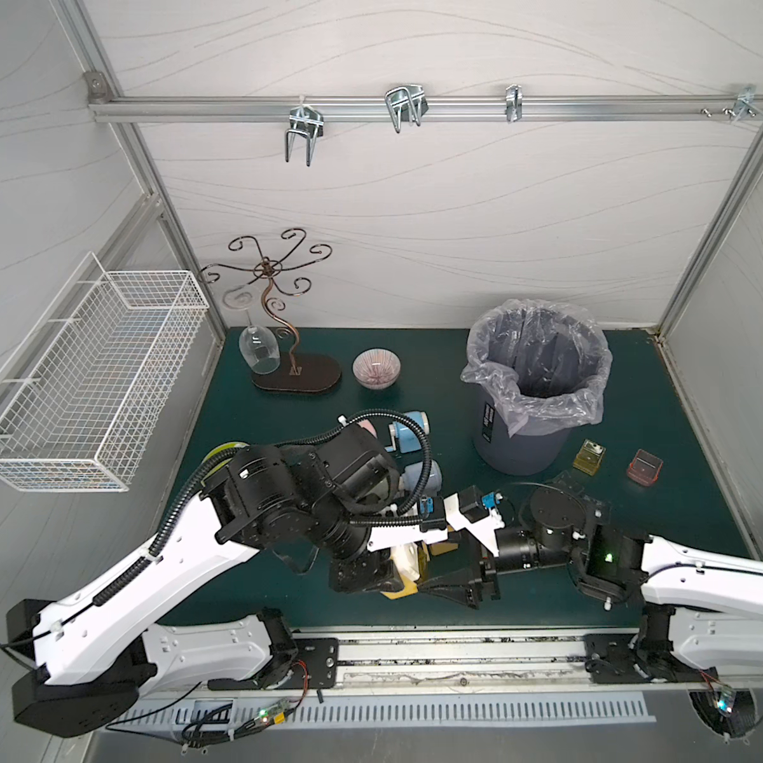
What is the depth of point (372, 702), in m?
0.72
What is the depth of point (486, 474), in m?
0.98
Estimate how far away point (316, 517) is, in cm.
43.4
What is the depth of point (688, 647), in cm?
61.3
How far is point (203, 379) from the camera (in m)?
1.19
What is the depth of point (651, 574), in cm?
51.7
